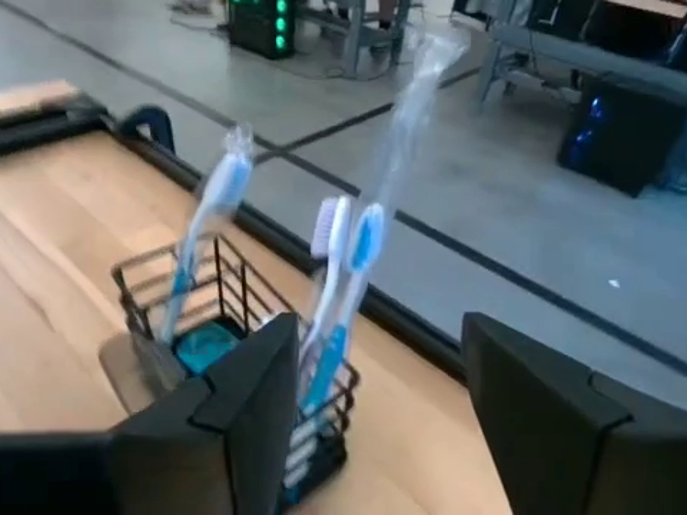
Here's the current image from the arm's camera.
[request] Need the farther of pixel (378, 72) and pixel (613, 150) from the camera.
[reply] pixel (378, 72)
[request] camera-to-pixel (432, 196) minus camera-to-pixel (437, 452), in metres? Digits only.
[reply] 1.87
[request] How far is pixel (272, 66) from where the picture was taken, in metres? Digits only.
[reply] 3.25
[request] Give me the direct distance from pixel (191, 139) to pixel (437, 452). I need it in metres. Digits only.
[reply] 2.30
[request] What is the distance between the camera and pixel (341, 129), in metres? Digits only.
[reply] 2.63
[request] What's the range from the camera to pixel (191, 139), in metres? Digits only.
[reply] 2.34
